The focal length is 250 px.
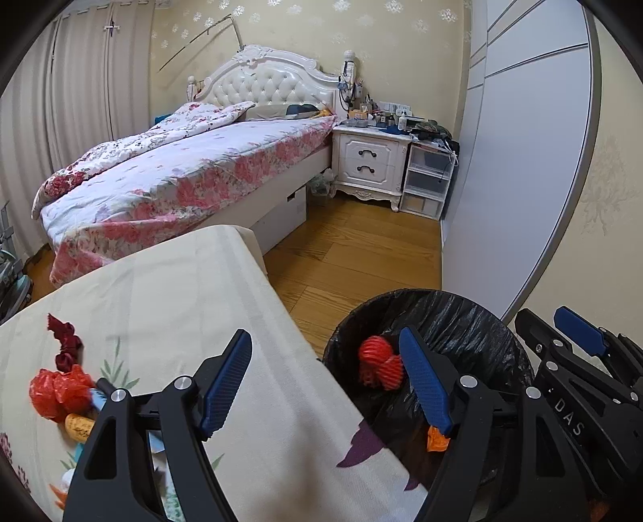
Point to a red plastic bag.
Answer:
(59, 390)

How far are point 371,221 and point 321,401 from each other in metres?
1.535

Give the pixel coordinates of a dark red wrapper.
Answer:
(64, 341)

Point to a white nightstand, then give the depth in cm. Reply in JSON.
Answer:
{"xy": [370, 160], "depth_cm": 154.9}

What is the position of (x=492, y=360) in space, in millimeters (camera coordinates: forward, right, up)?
(263, 227, -124)

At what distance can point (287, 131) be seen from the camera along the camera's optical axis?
3.673 ft

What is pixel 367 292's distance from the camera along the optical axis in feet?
3.632

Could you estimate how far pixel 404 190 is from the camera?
5.339 feet

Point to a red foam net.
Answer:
(377,363)

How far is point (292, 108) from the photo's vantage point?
1.483m

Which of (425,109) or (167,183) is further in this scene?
(425,109)

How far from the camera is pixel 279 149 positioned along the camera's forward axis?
104.0 cm

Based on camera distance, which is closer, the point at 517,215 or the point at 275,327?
the point at 275,327

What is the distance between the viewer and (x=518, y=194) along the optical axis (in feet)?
1.463

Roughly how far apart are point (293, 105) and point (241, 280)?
1712 mm

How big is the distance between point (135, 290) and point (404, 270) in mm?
1195

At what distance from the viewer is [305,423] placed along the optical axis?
0.135 metres

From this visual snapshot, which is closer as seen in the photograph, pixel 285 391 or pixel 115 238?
pixel 285 391

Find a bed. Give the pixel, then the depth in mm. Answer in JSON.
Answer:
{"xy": [181, 169], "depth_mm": 625}

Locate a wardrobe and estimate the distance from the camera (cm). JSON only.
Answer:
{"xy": [514, 160], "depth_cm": 47.2}

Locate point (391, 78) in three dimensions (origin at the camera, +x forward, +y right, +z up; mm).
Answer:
(1449, 519, 1507)

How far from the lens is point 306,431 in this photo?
13.1cm

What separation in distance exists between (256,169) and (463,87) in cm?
165.1
